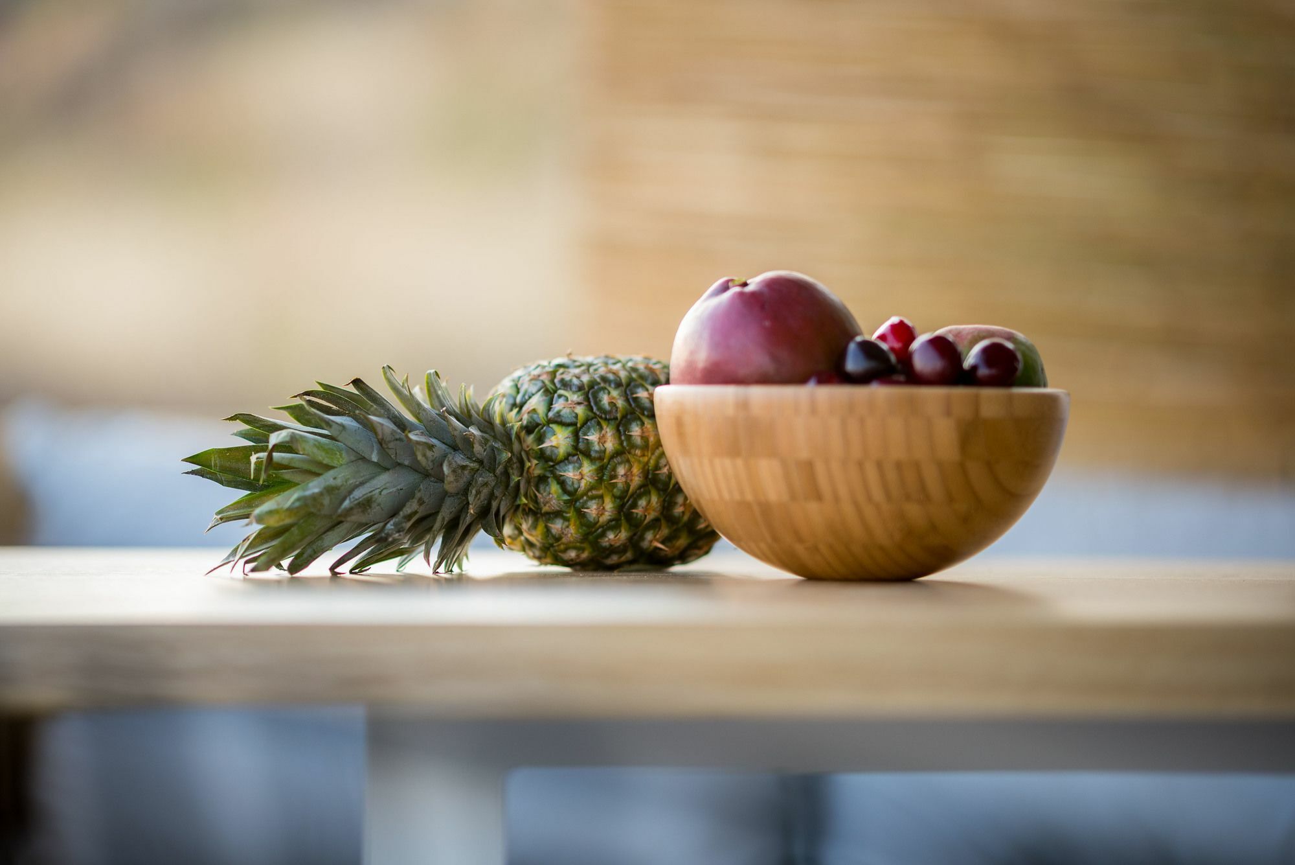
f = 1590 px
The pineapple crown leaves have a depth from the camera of eighty-nine centimetres.
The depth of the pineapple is ninety-two centimetres.
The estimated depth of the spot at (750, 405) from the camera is eighty-two centimetres.
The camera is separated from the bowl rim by eighty-one centimetres.
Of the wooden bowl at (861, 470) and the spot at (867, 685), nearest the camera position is the spot at (867, 685).
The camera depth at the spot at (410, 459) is ninety-one centimetres.
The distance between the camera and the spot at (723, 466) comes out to eighty-four centimetres.
